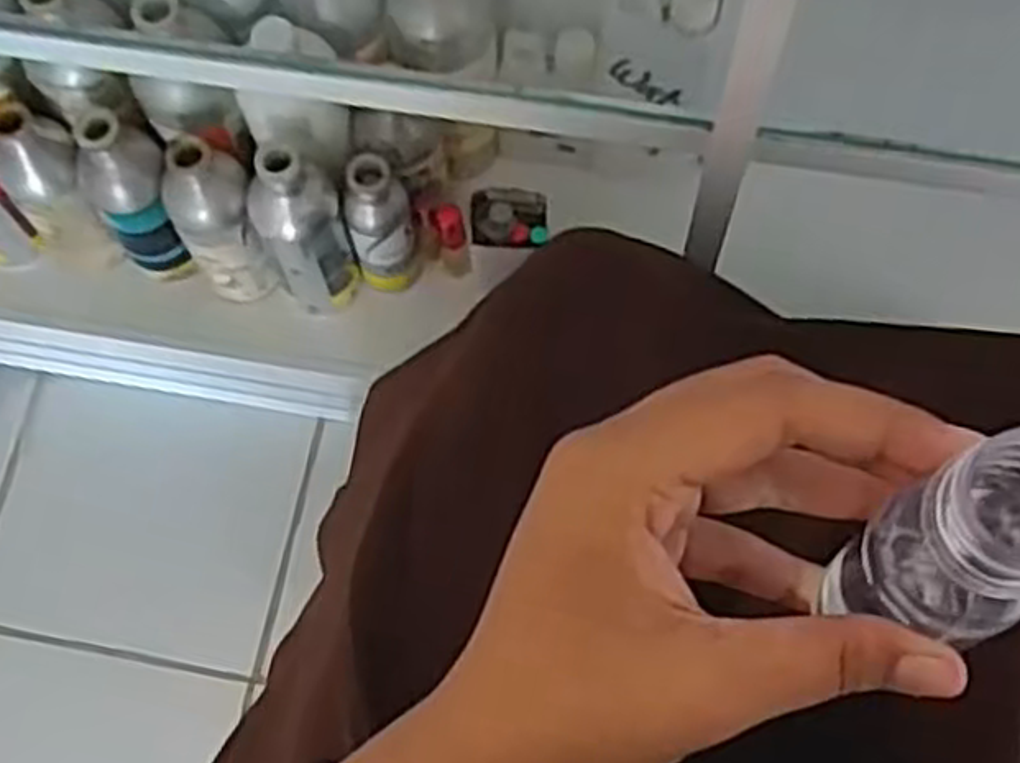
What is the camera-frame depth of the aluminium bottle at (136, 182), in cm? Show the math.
Edge pixels: (105, 108), (151, 274)
Real span across the line of sight: about 14.3 cm
Span in the image = sqrt((151 - 105)^2 + (274 - 108)^2) = 172 px
Focal length: about 1140 px
Distance from the camera = focal length * real span / span in the image = 1140 * 14.3 / 172 = 94.8 cm
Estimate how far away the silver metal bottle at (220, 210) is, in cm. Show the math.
Edge pixels: (189, 136), (237, 302)
Real span across the line of sight: about 14.3 cm
Span in the image = sqrt((237 - 189)^2 + (302 - 136)^2) = 173 px
Distance from the camera = focal length * real span / span in the image = 1140 * 14.3 / 173 = 94.2 cm
